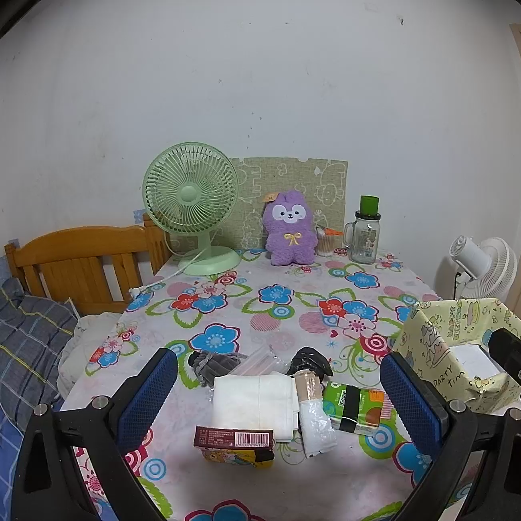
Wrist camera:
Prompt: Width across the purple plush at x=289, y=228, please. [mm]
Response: 129 millimeters

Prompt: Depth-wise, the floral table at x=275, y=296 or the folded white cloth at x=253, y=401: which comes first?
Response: the folded white cloth

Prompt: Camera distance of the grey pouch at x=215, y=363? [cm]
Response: 30.0 centimeters

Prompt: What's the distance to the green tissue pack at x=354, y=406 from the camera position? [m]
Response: 0.242 meters

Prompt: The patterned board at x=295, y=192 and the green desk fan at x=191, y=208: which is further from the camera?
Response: the patterned board

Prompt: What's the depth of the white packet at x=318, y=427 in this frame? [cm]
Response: 21.7 centimeters

